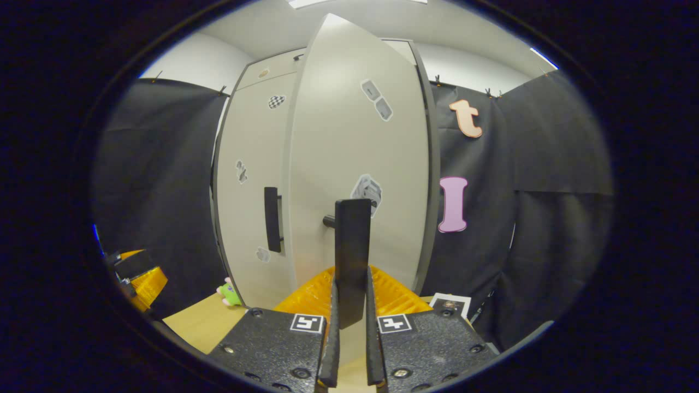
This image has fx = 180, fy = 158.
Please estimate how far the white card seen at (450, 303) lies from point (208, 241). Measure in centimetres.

115.8cm.

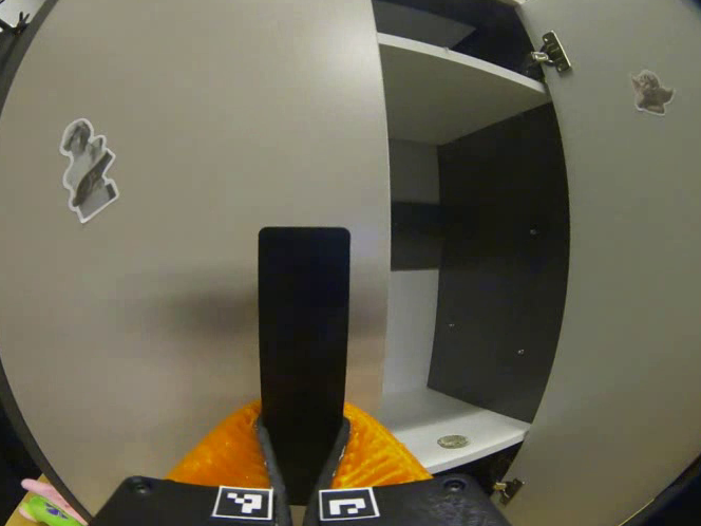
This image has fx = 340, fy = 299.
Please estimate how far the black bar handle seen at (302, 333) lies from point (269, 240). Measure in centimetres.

3.8cm.

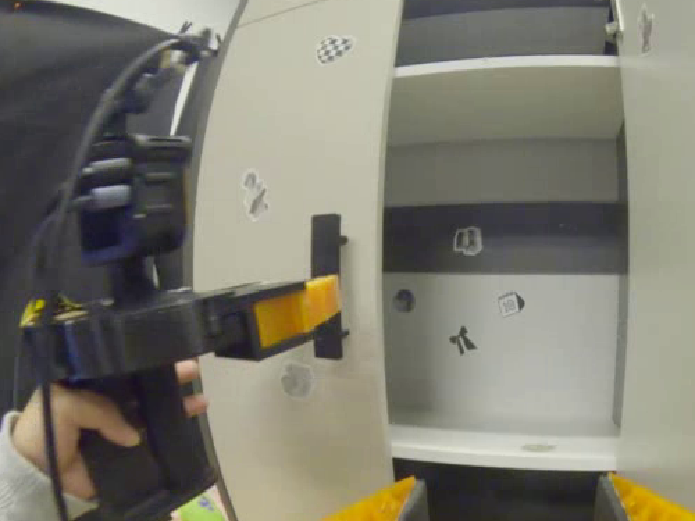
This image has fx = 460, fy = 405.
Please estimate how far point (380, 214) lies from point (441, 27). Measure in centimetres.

37.7cm.

